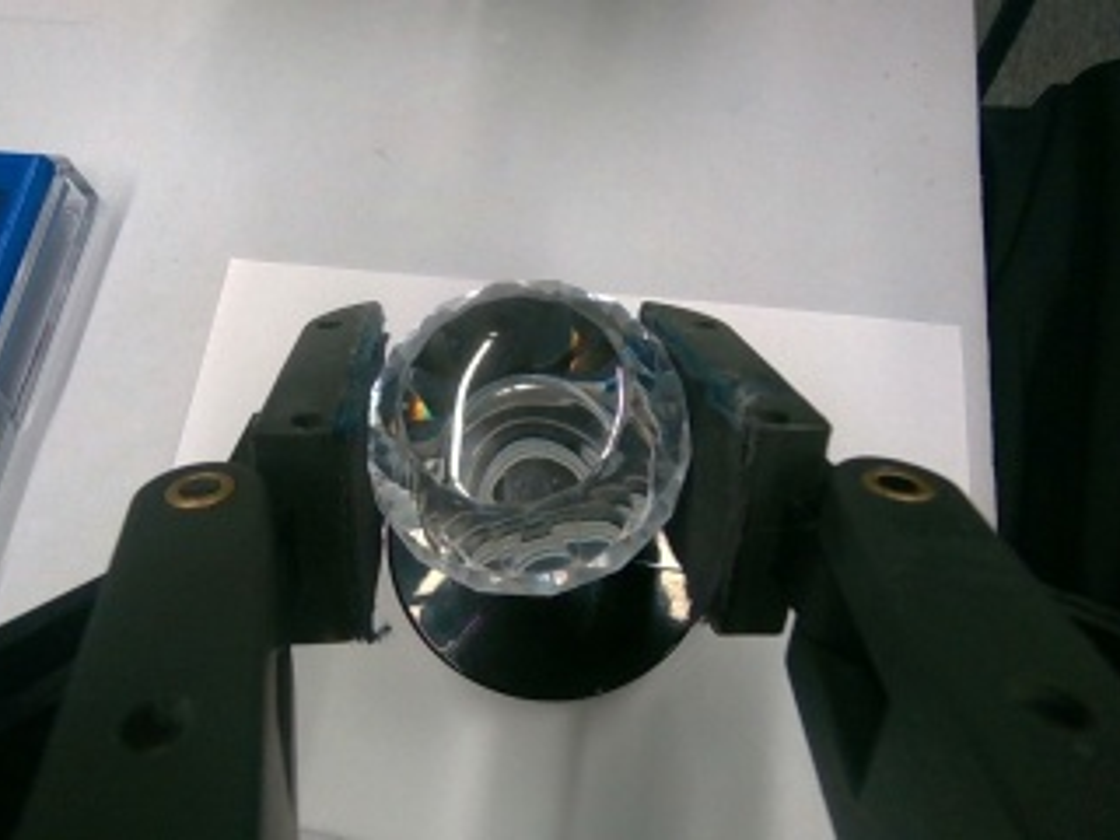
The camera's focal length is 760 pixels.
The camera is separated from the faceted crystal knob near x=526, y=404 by 9.4 cm.
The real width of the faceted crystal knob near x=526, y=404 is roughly 3.8 cm.
